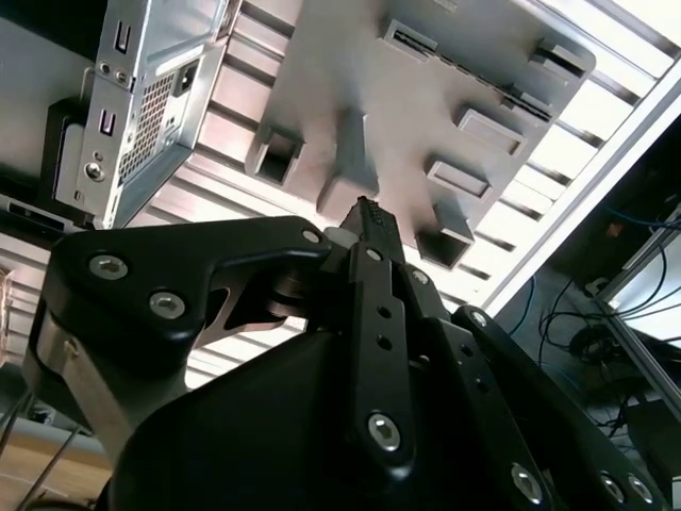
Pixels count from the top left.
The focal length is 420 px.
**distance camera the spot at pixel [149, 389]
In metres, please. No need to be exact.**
0.07 metres

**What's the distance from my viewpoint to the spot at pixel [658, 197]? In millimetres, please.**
1155 millimetres

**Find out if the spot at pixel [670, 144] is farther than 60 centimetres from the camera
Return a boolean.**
True

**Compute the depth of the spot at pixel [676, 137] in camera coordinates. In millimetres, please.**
1101 millimetres

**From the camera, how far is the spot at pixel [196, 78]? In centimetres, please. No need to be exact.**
32 centimetres

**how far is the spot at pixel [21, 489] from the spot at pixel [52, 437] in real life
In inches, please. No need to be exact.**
5 inches

